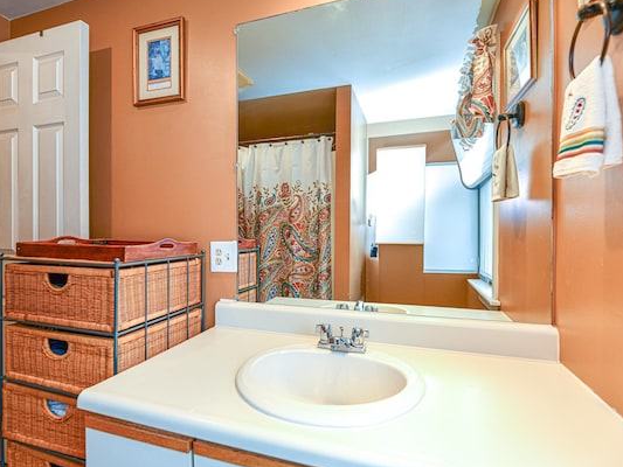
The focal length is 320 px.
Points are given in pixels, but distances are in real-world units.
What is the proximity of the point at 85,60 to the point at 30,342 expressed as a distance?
1113 mm

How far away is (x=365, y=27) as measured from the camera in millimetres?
1105

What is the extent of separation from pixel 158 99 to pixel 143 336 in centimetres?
95

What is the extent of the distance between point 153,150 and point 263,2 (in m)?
0.73

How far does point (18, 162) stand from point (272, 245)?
1.24 metres

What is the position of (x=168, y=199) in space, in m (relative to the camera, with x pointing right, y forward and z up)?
(-0.60, 1.35, 0.15)

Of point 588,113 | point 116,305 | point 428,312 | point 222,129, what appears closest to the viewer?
point 588,113

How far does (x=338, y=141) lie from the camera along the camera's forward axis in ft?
3.89

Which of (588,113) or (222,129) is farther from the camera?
(222,129)

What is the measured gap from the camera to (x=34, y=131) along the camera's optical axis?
4.65ft

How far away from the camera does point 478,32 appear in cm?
98

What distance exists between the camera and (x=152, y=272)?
1.03 m

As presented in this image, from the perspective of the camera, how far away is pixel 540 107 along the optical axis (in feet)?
2.93

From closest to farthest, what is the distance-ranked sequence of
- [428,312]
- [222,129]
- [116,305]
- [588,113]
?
[588,113]
[116,305]
[428,312]
[222,129]

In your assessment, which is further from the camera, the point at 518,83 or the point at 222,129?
the point at 222,129

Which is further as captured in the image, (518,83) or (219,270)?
(219,270)

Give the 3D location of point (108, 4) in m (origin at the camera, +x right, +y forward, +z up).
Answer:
(-0.91, 1.44, 1.03)

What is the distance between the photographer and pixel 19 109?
144 cm

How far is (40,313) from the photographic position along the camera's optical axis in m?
0.98

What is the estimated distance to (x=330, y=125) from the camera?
1.20 m

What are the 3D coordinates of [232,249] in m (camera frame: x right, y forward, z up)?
(-0.31, 1.25, -0.06)

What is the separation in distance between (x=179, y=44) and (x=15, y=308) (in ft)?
3.65

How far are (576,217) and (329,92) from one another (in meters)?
0.86
